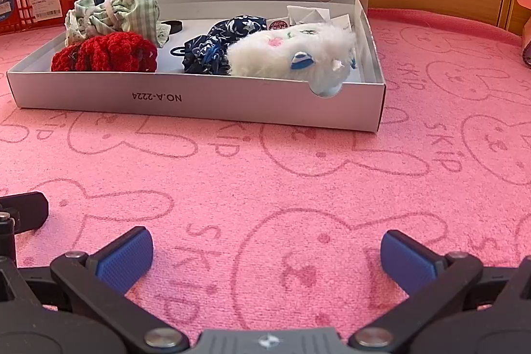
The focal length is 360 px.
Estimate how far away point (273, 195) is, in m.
0.18
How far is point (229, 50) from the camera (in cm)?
23.0
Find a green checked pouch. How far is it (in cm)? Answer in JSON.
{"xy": [118, 7], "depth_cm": 26.3}
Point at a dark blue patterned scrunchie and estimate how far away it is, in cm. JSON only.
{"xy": [215, 45], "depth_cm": 26.2}
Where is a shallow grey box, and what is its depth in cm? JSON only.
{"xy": [196, 102], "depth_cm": 23.2}
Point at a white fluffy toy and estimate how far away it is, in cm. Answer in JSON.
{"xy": [288, 52], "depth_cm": 21.6}
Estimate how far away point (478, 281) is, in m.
0.08
